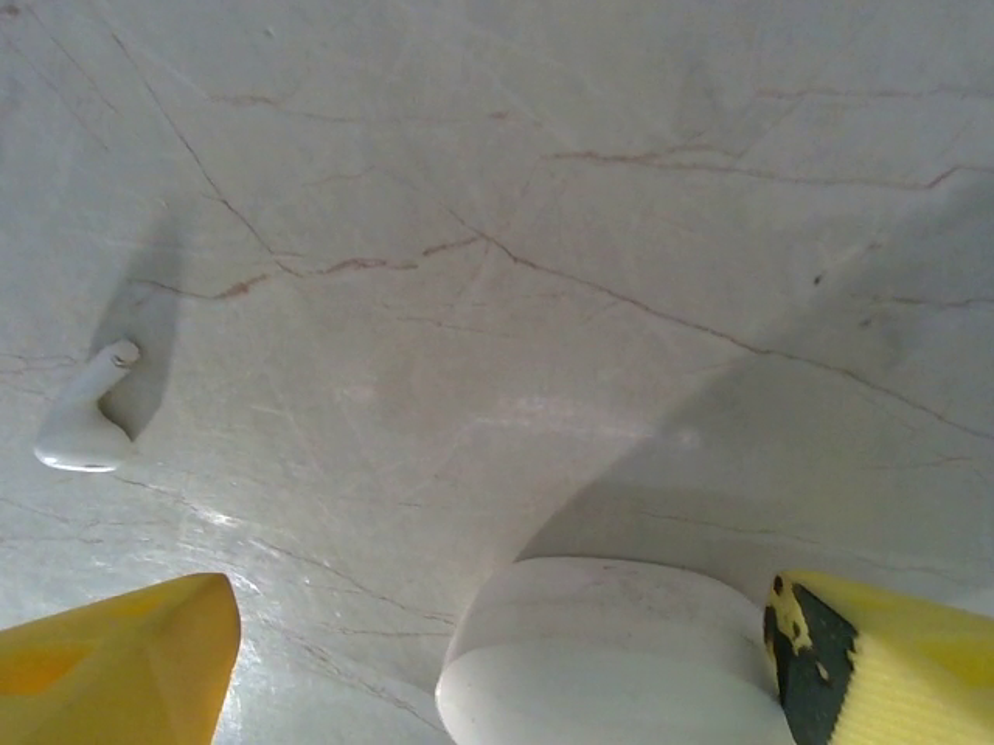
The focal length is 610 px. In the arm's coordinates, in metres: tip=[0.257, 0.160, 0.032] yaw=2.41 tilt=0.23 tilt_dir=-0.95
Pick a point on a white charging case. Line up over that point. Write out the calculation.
White charging case: at (622, 652)
Where the gripper would land: (526, 514)
Gap right in the image ≈ 0.019 m
Gap up in the image ≈ -0.008 m
Image right, in the arm's axes = (cos(yaw), sin(yaw)) = (cos(2.41), sin(2.41)) = (-0.744, 0.668)
Image up, in the arm's axes = (-sin(yaw), cos(yaw)) = (-0.668, -0.744)
Move = gap right * image right + gap up * image up = 0.019 * (-0.744, 0.668) + (-0.008) * (-0.668, -0.744) = (-0.009, 0.019) m
Target = tip + move = (0.257, 0.160) + (-0.009, 0.019) = (0.248, 0.179) m
Length of the move = sqrt((-0.009)^2 + 0.019^2) = 0.021 m
Lined up to begin with (within 0.02 m)? 0.021 >= 0.02, so no
